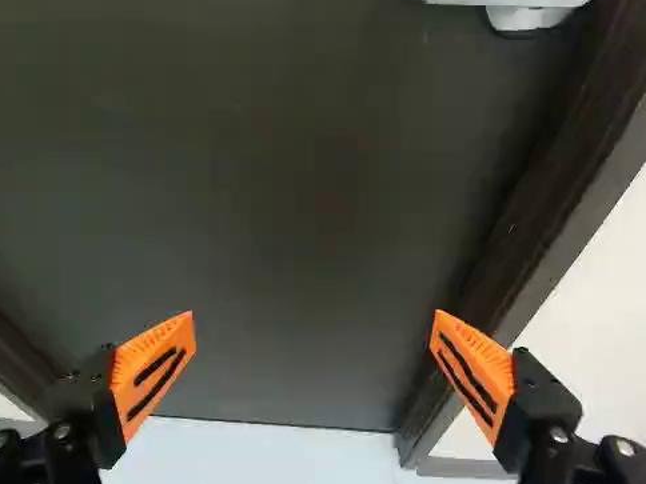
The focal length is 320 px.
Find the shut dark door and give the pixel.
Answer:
(242,182)

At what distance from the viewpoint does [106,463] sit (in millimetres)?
110

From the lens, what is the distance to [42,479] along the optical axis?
0.097 metres

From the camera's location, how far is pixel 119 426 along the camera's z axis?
0.377ft

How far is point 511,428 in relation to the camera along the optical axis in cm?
11.6

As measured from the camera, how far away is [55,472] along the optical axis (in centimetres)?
8.6

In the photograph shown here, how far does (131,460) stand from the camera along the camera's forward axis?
2.752 feet

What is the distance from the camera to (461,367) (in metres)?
0.153

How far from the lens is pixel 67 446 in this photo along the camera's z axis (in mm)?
94
